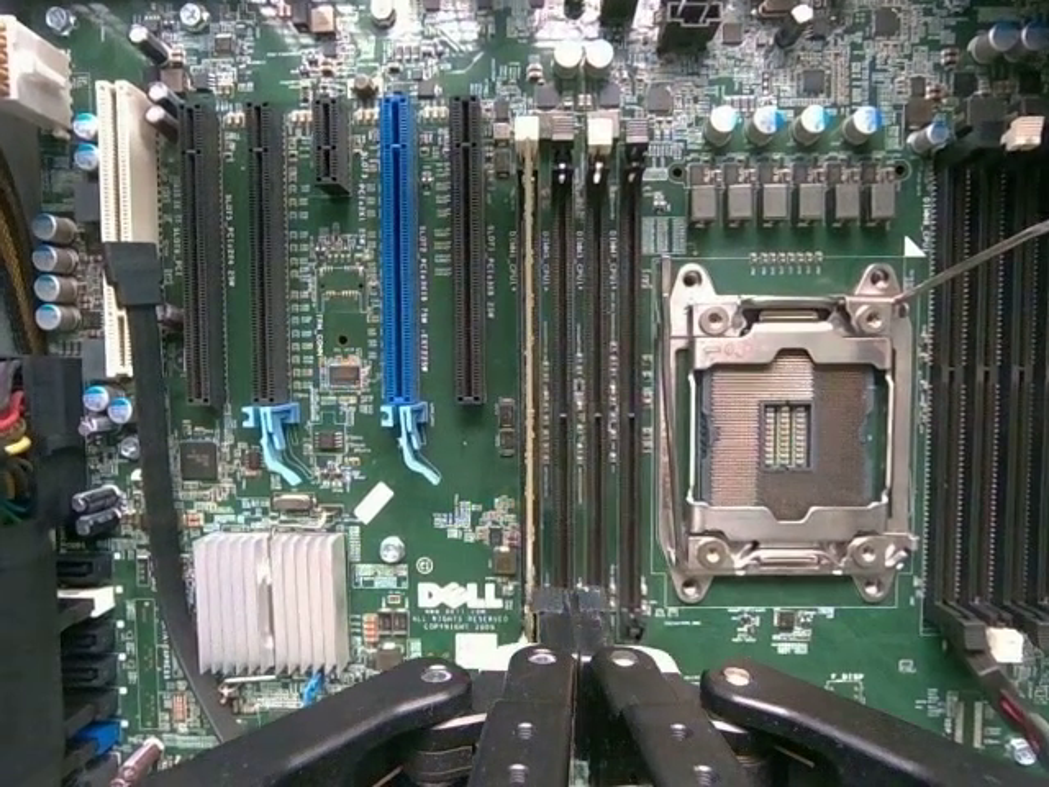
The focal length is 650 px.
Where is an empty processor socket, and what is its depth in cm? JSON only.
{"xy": [785, 430], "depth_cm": 19.6}
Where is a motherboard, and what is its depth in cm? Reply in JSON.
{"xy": [445, 492], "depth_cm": 20.3}
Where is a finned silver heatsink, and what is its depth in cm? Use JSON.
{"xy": [269, 600], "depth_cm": 19.9}
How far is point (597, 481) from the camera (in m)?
0.198
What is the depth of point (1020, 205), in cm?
19.0
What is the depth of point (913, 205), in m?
0.194
